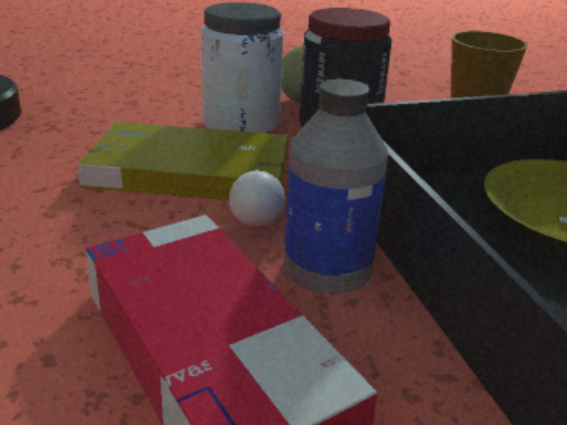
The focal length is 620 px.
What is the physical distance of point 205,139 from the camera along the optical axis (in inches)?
22.06

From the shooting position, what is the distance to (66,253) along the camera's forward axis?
0.442m

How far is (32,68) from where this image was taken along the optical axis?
77.5 cm

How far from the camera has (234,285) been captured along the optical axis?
0.359 meters

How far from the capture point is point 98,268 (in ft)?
1.206

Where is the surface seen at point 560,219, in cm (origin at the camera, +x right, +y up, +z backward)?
(21.8, -0.5, -48.8)

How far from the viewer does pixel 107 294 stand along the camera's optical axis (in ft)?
1.180

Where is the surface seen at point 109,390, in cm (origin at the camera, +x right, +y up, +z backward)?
(-9.3, -9.4, -33.9)

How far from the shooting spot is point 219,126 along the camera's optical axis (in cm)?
61.0

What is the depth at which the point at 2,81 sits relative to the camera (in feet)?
2.067

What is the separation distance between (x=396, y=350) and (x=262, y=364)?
0.332 feet

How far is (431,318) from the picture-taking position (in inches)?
15.70

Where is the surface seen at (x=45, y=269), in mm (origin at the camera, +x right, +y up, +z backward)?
(-162, -38, -424)
